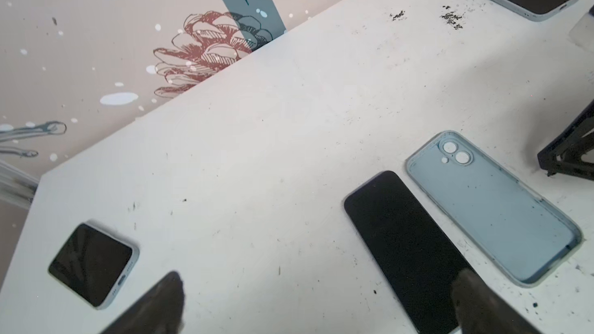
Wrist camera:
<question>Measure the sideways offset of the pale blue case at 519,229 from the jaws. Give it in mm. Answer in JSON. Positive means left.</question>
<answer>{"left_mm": -194}</answer>
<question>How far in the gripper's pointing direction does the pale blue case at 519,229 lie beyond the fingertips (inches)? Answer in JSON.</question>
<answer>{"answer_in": 5.0}</answer>
